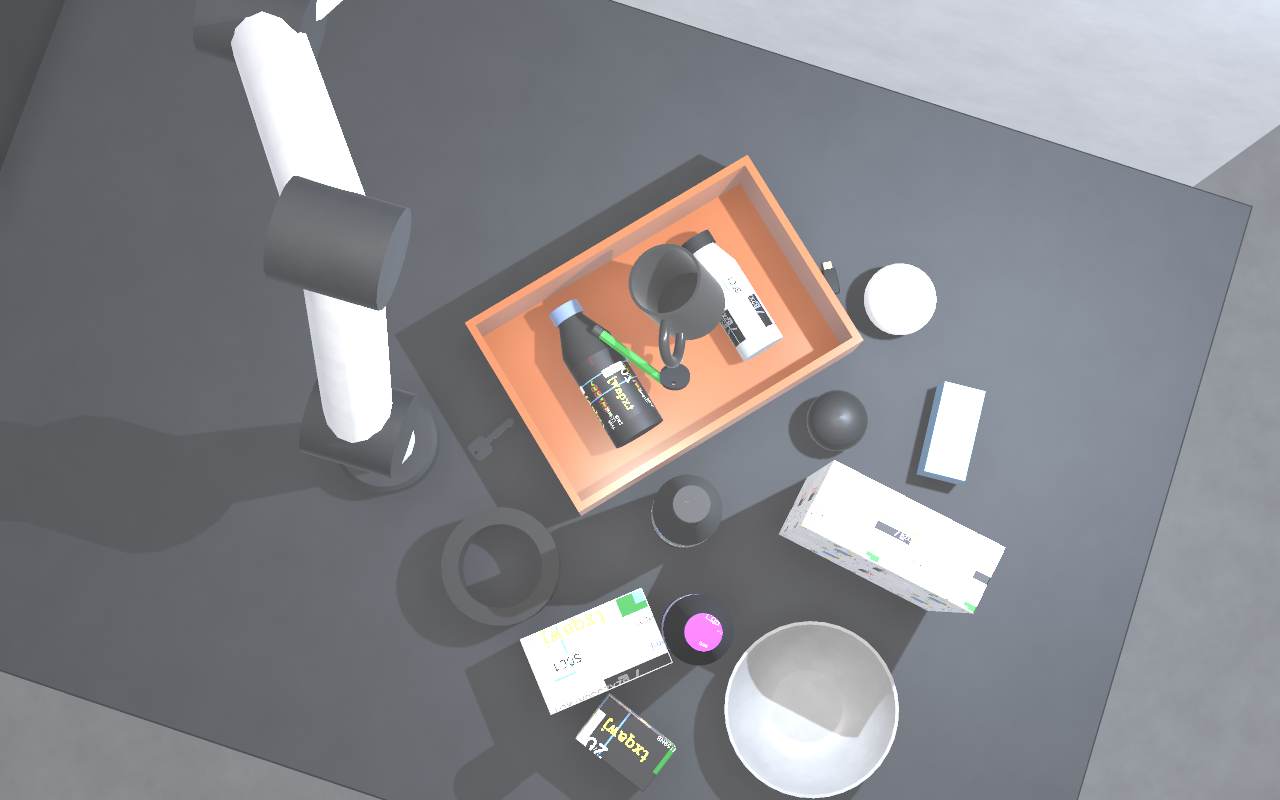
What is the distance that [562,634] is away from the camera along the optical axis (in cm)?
153.6

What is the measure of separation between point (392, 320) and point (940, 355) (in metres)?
0.52

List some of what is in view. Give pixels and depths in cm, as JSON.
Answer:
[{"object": "bottle", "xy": [739, 299], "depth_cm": 158.8}, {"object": "bowl", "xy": [811, 709], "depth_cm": 158.9}]

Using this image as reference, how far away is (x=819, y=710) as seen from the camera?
1589 mm

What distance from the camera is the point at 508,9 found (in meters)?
1.67

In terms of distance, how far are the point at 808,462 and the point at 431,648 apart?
392 millimetres

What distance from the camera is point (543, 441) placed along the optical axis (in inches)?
60.77

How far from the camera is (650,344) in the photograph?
162.7 centimetres

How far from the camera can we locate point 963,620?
1603 millimetres

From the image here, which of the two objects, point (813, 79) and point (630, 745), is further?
point (813, 79)

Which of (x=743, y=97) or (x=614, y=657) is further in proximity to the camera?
(x=743, y=97)

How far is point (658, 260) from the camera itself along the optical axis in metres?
1.55

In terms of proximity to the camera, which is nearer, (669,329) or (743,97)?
(669,329)

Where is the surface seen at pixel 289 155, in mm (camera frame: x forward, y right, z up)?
(1183, -241, 168)

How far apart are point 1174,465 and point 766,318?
410 millimetres

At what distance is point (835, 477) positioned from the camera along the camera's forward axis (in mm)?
1401

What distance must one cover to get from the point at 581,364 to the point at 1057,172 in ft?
1.63

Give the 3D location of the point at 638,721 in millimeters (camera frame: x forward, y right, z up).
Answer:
(1538, -1, -287)
